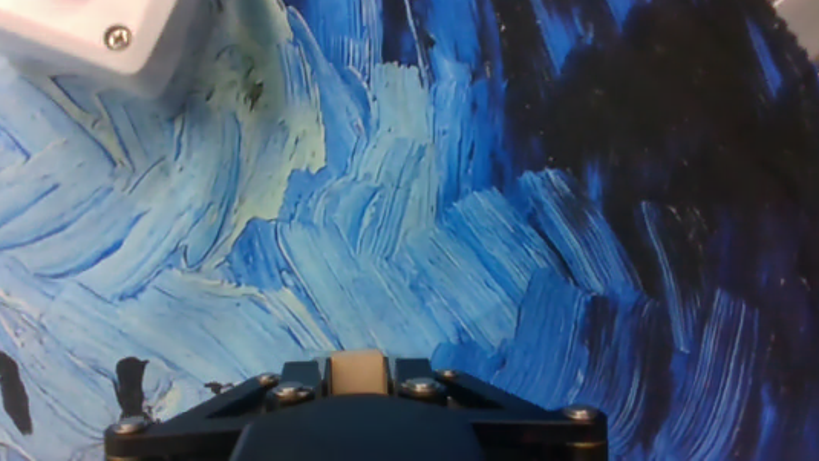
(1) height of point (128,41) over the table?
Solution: 0.068 m.
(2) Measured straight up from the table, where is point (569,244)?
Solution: 0.000 m.
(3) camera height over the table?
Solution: 0.269 m.
